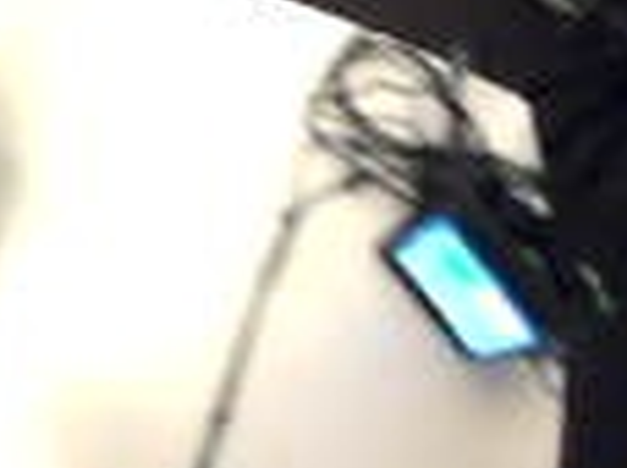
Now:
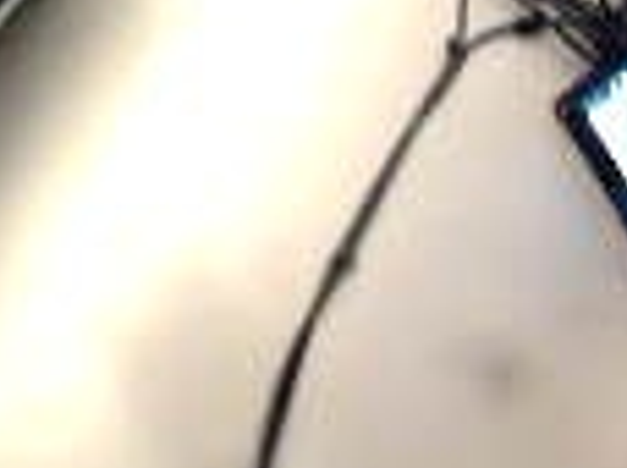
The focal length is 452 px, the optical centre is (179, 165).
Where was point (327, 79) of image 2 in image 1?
[163, 277]
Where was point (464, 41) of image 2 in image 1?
[296, 209]
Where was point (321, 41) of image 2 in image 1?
[159, 240]
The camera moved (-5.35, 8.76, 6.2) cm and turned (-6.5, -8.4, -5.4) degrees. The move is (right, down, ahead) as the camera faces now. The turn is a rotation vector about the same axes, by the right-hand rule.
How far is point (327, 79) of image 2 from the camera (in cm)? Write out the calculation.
In image 1: (163, 277)
Lens distortion: too large to triangulate
Depth by eye ≈ 23.6 cm
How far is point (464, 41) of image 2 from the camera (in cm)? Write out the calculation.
In image 1: (296, 209)
Lens distortion: too large to triangulate
Depth by eye ≈ 23.8 cm
